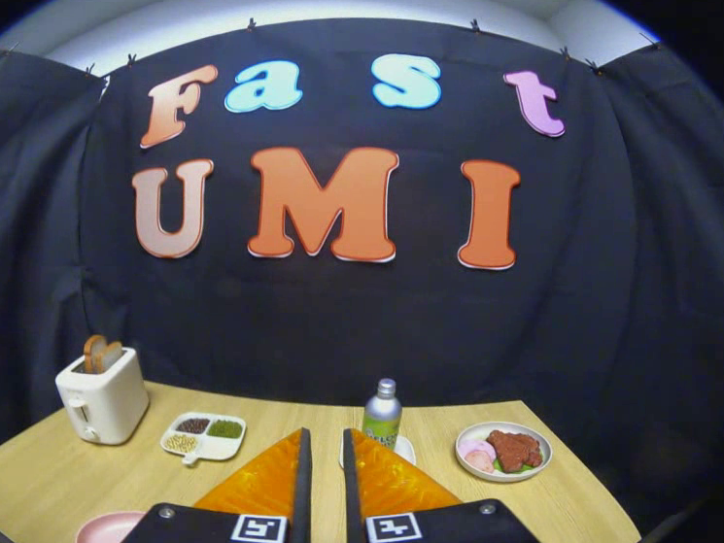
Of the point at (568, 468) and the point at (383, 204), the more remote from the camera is the point at (383, 204).
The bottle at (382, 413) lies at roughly 0.446 m from the camera.
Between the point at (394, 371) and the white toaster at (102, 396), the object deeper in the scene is the point at (394, 371).
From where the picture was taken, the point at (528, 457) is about 0.429 m away.
